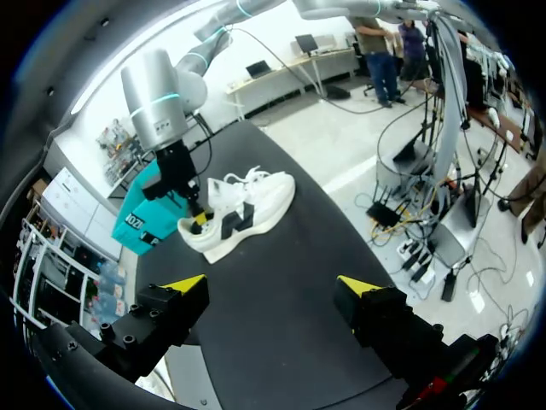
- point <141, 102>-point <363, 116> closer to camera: point <141, 102>
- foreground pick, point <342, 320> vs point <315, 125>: point <342, 320>
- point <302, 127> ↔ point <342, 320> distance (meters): 2.32
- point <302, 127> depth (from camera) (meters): 2.17
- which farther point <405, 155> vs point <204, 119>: point <204, 119>
